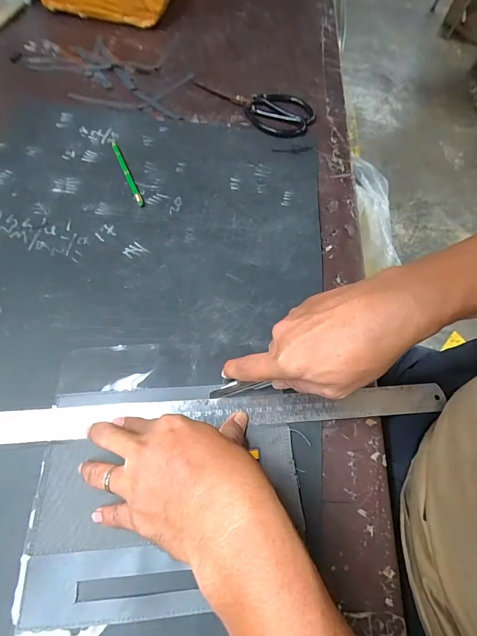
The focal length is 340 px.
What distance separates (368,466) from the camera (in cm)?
31.6

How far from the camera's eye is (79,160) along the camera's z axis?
49.3cm

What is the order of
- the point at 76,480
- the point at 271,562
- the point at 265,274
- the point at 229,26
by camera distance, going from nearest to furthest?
the point at 271,562 < the point at 76,480 < the point at 265,274 < the point at 229,26

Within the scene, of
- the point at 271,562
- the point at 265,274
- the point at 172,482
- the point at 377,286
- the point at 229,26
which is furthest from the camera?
the point at 229,26

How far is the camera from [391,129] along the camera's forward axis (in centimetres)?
201.8

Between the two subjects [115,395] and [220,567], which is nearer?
[220,567]

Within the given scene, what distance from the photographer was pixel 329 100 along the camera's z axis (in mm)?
597

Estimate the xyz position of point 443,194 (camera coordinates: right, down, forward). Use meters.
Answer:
(1.034, -0.623, 1.704)

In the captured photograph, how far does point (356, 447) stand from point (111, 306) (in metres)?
0.293

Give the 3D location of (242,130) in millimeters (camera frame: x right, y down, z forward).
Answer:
(6, -303, 544)

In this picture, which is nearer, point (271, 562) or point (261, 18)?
point (271, 562)

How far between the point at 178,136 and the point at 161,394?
0.408 m

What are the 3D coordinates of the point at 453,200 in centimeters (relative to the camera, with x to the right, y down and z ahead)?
(107.4, -58.6, 168.6)

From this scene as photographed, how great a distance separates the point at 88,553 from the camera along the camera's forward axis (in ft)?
0.878

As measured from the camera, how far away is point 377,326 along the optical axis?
230 millimetres

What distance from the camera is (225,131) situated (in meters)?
0.535

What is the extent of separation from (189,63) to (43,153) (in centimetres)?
31.8

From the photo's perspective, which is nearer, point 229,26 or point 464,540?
point 464,540

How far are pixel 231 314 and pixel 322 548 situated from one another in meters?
0.232

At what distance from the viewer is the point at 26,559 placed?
0.860ft

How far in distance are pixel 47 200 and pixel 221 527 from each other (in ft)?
1.475

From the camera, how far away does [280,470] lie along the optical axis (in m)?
0.301

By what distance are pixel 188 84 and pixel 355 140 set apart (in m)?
1.630
